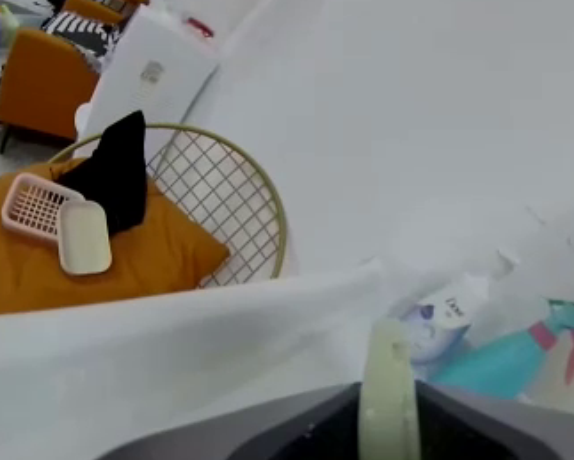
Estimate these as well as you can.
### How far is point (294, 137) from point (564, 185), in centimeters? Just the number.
50

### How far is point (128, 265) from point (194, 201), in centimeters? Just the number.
27

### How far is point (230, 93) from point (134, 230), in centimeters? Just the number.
47

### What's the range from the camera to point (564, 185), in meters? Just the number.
0.24

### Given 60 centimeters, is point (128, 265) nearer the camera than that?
yep

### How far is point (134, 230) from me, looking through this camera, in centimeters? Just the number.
48

